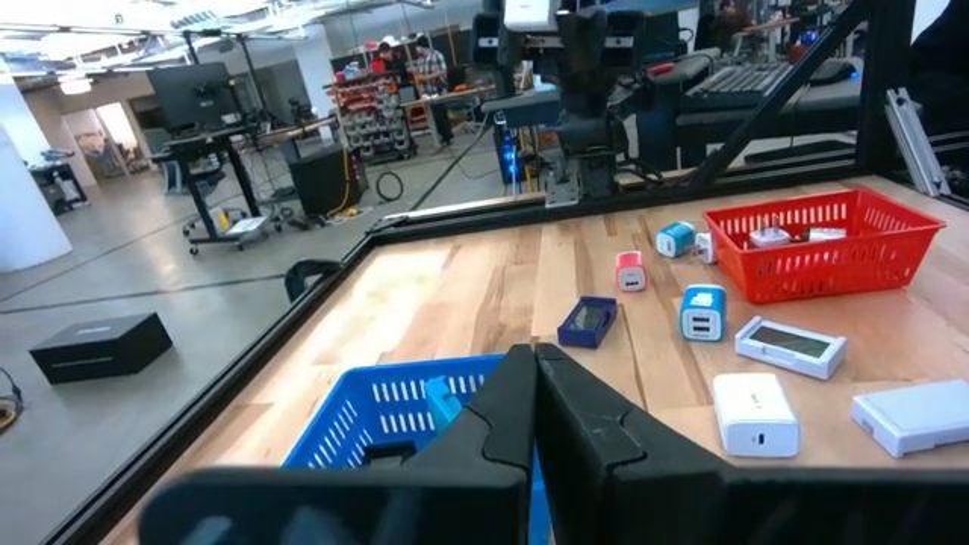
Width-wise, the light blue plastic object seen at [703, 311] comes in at 1.3 in.
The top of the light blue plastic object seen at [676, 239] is 1.0 in above the table.
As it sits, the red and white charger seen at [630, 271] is 1.0 in tall.
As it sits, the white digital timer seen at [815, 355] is 0.7 in tall.
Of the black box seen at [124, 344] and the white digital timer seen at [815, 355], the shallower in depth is the white digital timer.
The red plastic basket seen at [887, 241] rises 2.2 in from the table.
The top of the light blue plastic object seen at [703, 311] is 1.4 in above the table.
